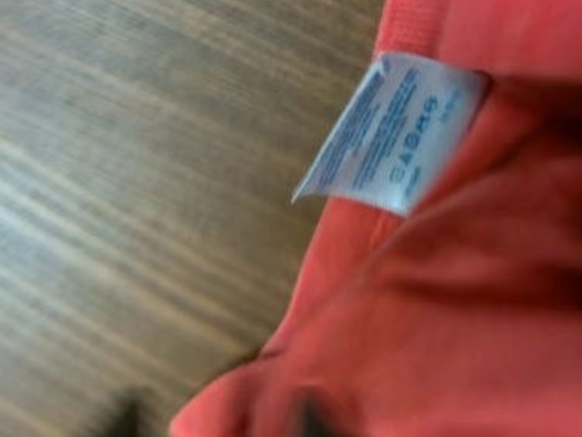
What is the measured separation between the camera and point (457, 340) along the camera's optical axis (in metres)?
0.122

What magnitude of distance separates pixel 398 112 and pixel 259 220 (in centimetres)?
4.3

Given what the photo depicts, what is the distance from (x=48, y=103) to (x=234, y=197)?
0.172 feet

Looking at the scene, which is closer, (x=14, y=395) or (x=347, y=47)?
(x=347, y=47)

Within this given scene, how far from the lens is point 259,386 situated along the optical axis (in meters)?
0.143

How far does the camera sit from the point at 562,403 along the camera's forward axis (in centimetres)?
12.4

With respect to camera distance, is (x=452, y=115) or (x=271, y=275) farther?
(x=271, y=275)

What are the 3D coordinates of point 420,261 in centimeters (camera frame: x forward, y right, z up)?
(12.1, 2.9, -1.0)

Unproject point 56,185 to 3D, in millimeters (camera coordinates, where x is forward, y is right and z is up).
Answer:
(127, -62, 9)

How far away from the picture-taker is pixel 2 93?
119 mm

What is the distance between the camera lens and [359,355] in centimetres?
12.6

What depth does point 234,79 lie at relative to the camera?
0.119 meters

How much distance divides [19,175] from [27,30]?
0.122ft

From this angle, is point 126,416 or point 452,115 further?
point 126,416

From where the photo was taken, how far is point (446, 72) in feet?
0.368

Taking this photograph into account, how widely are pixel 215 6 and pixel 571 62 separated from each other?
2.96 inches

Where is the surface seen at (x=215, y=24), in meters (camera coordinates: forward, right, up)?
(0.114, -0.017, 0.044)

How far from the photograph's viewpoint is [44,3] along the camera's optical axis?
4.40 inches

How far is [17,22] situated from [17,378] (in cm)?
10.7

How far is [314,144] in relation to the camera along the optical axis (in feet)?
0.407

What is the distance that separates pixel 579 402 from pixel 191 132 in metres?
0.111
